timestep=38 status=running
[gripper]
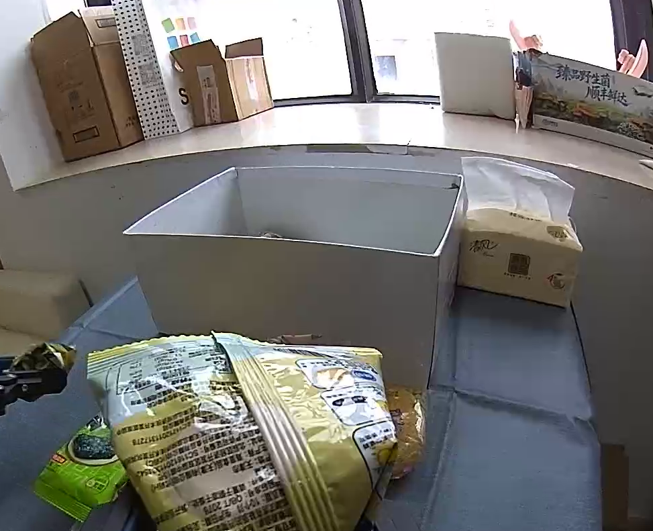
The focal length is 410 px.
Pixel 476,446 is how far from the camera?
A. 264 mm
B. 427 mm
A.

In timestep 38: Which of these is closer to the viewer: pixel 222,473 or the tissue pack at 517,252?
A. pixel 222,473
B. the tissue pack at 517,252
A.

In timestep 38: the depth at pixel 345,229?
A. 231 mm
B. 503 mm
B.

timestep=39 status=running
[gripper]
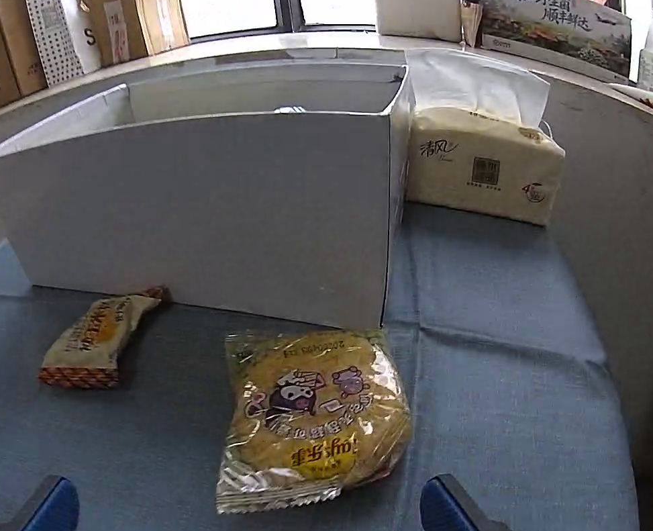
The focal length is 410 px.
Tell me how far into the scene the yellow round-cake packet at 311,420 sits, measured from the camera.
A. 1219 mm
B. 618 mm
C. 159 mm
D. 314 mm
C.

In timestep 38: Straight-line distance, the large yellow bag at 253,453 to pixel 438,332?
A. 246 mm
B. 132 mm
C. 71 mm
A.

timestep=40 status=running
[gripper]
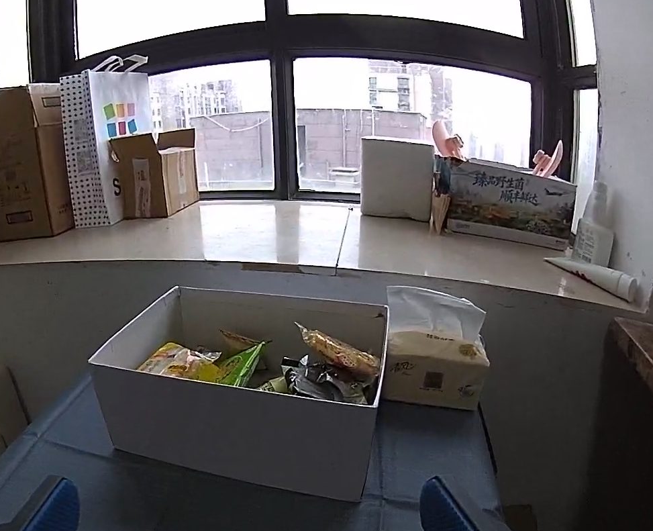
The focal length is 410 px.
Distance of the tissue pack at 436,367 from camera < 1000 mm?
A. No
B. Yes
B.

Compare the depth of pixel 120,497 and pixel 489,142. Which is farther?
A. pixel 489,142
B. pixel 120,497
A.

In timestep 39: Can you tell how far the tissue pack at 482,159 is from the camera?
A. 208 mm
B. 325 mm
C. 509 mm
B.

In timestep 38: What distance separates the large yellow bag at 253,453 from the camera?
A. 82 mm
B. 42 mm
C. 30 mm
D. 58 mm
A.

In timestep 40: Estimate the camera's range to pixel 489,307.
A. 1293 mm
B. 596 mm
B.

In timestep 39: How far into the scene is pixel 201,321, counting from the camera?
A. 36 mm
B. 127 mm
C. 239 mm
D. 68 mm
C.

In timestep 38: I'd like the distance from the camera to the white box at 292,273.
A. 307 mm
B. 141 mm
A.

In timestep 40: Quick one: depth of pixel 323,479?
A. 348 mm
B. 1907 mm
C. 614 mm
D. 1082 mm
A.

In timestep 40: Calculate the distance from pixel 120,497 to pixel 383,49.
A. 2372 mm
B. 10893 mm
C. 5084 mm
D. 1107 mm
D.

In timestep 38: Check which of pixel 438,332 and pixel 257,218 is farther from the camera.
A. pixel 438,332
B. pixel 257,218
B.

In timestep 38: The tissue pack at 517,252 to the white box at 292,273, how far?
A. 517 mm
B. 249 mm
B.

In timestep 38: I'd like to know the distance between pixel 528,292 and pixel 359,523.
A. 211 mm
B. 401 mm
B.

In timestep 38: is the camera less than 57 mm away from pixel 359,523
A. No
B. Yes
A.

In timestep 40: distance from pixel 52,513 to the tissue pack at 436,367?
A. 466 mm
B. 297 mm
A.

